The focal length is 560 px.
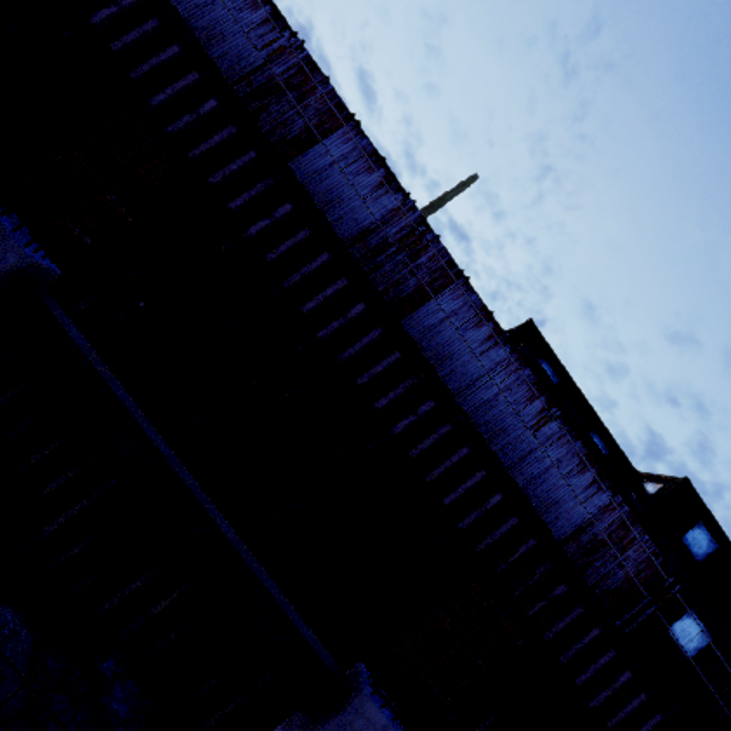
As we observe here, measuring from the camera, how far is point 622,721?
30.1ft

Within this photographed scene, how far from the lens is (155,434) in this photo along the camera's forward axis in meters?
4.75

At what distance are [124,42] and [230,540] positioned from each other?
865cm

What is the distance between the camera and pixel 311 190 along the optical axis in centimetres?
1215

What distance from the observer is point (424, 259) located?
1222 centimetres

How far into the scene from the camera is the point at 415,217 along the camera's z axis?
12.3 metres

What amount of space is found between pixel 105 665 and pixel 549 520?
8.91 meters

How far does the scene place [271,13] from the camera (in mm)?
12485

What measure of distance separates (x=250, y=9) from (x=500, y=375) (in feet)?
30.2

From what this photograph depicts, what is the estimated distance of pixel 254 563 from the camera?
184 inches

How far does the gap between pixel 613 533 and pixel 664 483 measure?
15.4 ft

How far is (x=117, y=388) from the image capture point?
15.5 feet

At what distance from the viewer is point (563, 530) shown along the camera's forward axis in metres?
11.8

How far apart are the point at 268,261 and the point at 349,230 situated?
3.24m

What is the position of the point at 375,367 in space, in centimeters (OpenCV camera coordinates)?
(20, 7, 936)

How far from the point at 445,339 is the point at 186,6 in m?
8.54

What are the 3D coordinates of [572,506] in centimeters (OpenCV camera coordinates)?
(463, 316, 1191)

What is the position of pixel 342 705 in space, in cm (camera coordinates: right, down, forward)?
(-18, 286, 437)
